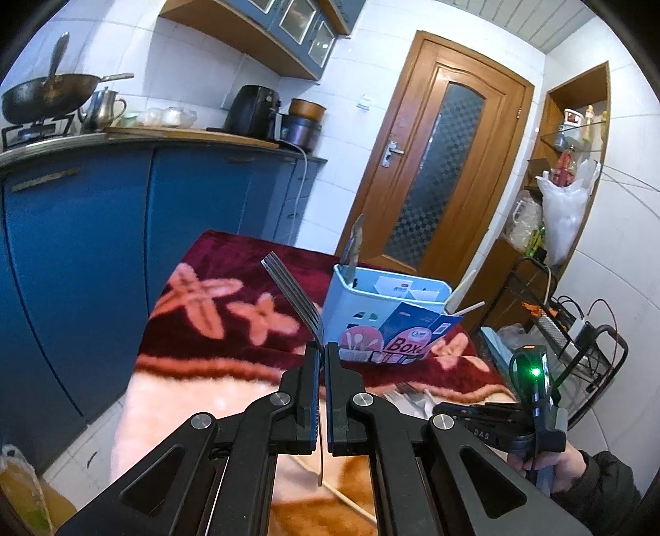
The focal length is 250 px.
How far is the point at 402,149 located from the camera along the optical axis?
1345 millimetres

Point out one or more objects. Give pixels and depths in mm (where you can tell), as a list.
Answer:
- green indicator lamp (535, 372)
- door (450, 153): 1268 mm

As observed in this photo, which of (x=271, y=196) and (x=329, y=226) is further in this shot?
(x=329, y=226)

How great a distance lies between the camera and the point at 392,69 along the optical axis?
1.138m

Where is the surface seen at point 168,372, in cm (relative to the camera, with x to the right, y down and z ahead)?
(-16.1, 9.4, 21.6)

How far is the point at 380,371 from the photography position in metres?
0.327

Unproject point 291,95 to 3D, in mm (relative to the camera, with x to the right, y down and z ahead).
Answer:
(-219, -1262, 1375)

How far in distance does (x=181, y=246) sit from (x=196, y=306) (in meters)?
0.485

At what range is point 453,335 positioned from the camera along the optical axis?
1.553ft

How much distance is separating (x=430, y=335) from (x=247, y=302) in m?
0.261

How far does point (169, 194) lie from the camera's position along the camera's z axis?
1.811 feet

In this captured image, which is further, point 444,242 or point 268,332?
point 444,242

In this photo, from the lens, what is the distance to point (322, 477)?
0.179 metres

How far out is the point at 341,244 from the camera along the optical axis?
1.701 metres

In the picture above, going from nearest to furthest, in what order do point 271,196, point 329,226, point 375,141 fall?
point 271,196 → point 375,141 → point 329,226

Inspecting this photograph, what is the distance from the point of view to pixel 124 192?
0.409 metres

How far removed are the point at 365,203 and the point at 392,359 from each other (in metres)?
1.363

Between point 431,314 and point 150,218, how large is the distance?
0.647 metres
